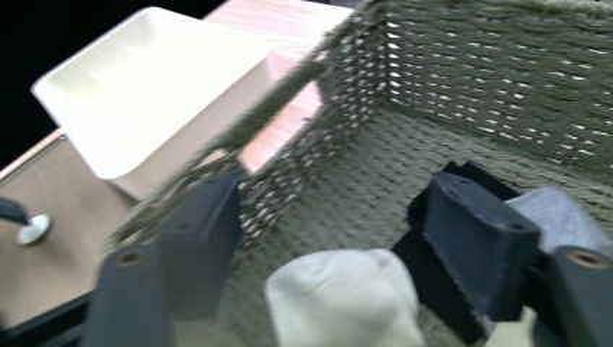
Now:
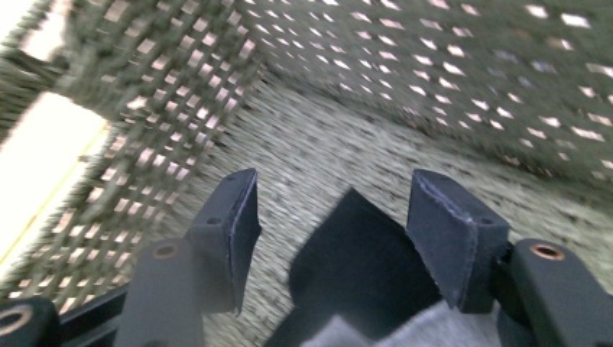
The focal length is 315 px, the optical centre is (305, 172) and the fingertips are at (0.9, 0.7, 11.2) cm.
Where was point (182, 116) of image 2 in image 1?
[345, 114]
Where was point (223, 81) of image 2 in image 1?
[366, 101]
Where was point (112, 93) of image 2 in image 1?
[331, 87]
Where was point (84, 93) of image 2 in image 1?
[324, 83]
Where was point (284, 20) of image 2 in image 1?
[414, 69]
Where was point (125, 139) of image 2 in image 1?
[326, 115]
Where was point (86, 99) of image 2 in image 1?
[323, 86]
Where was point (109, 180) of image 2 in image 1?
[310, 136]
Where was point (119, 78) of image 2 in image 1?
[335, 81]
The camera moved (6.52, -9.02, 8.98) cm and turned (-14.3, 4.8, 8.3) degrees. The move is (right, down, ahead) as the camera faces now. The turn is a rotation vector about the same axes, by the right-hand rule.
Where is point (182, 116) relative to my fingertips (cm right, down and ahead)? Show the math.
Same point in image 1: (345, 114)
Lens distortion: small
Without the rotation = (345, 114) rotated by (14.3, -4.8, -8.3) degrees = (305, 24)
Parallax in x = 305 − 182 = 123 px
Pixels from centre = 305 − 305 = 0 px
Depth = (focal length × move right − pixels from centre × move ahead) / parallax = (315 × 6.52 − 0 × 8.98) / 123 = (2053.8 − 0) / 123 = 2053.8 / 123 = 16.7 cm
Right of the camera = (x − centre x) × depth / focal length = (182 − 305) × 16.7 / 315 = -6.5 cm
Down from the camera = (y − centre y) × depth / focal length = (116 − 172) × 16.7 / 315 = -3.0 cm
Offset = (right, down, depth) − fingertips = (-6.5, -3.0, 16.7) − (0.9, 0.7, 11.2) = (-7.4, -3.7, 5.5) cm
Between the fingers? no
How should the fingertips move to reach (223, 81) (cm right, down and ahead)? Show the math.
Same point in image 1: (366, 101)
Lens distortion: small
Without the rotation = (366, 101) rotated by (14.3, -4.8, -8.3) degrees = (326, 6)
Parallax in x = 326 − 223 = 103 px
Pixels from centre = 326 − 305 = 21 px
Depth = (focal length × move right − pixels from centre × move ahead) / parallax = (315 × 6.52 − 21 × 8.98) / 103 = (2053.8 − 188.58) / 103 = 1865.22 / 103 = 18.1 cm
Right of the camera = (x − centre x) × depth / focal length = (223 − 305) × 18.1 / 315 = -4.7 cm
Down from the camera = (y − centre y) × depth / focal length = (81 − 172) × 18.1 / 315 = -5.2 cm
Offset = (right, down, depth) − fingertips = (-4.7, -5.2, 18.1) − (0.9, 0.7, 11.2) = (-5.6, -5.9, 6.9) cm
Between the fingers? no
